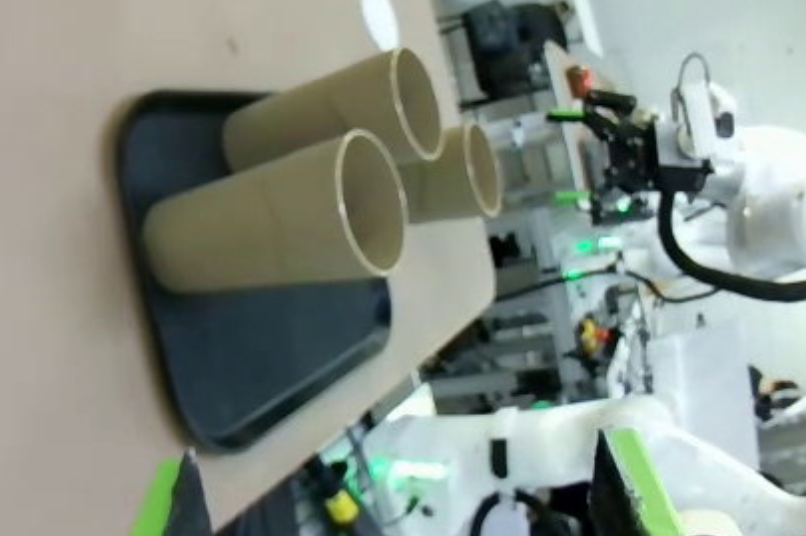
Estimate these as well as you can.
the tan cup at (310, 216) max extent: 7 inches
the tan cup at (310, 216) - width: 3 inches
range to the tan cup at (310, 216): 15 inches
